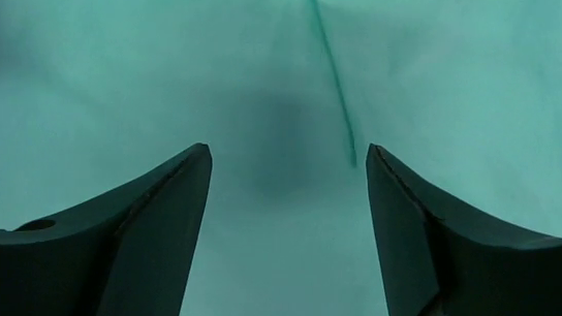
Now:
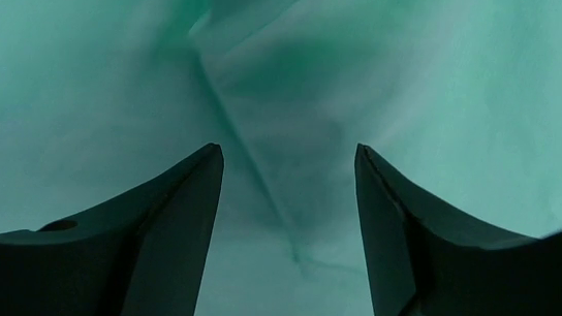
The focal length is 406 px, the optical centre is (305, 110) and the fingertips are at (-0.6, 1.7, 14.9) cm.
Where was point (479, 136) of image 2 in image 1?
[504, 69]
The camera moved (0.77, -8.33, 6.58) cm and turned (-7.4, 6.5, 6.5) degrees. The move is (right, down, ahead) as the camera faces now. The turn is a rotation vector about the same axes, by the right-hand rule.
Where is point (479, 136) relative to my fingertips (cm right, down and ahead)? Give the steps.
In image 1: (504, 69)
Lens distortion: small
Without the rotation = (504, 69) rotated by (7.4, -6.5, -6.5) degrees = (445, -1)
Disparity in y = -1 - 136 = -137 px
Pixels from centre = -1 - 110 = -111 px
Depth = (focal length · move down - pixels from centre · move ahead) / disparity = (406 · (-8.33) - (-111) · 6.58) / (-137) = (-3381.98 - (-730.38)) / (-137) = -2651.6 / (-137) = 19.4 cm
Right of the camera = (x - centre x) · depth / focal length = (479 - 305) · 19.4 / 406 = 8.3 cm
Down from the camera = (y - centre y) · depth / focal length = (136 - 110) · 19.4 / 406 = 1.2 cm
Offset = (right, down, depth) - fingertips = (8.3, 1.2, 19.4) - (-0.6, 1.7, 14.9) = (8.9, -0.5, 4.5) cm
Between the fingers? no
